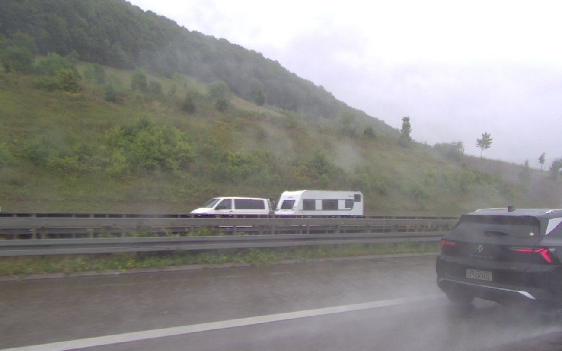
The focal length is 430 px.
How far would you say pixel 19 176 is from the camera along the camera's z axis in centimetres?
2914

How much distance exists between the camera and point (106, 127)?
42.3 meters

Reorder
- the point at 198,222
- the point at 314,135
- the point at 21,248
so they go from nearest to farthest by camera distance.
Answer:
the point at 21,248 < the point at 198,222 < the point at 314,135

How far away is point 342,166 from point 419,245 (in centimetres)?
4709

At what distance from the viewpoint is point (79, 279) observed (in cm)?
871

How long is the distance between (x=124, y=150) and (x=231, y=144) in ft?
48.9

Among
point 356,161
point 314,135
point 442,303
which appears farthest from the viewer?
point 314,135

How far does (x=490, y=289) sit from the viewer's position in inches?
182

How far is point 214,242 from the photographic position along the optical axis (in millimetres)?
10462

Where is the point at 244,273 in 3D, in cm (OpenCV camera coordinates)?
(-96, 242, 1081)

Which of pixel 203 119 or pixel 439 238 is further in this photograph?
pixel 203 119

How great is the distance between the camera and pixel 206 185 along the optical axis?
3638cm

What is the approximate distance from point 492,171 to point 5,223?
73182 millimetres

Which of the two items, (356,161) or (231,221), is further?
(356,161)

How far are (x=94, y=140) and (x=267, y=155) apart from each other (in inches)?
697

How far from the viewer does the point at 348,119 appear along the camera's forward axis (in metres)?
78.3

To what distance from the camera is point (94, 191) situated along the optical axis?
101ft

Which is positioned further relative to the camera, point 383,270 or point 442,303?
point 383,270

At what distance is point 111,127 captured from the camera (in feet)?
131

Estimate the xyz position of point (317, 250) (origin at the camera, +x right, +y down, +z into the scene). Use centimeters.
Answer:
(105, 210, 1229)

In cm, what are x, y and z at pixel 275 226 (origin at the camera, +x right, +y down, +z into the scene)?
(-20, 159, 1378)

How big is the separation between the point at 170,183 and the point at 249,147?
535 inches

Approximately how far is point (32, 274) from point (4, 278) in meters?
0.48
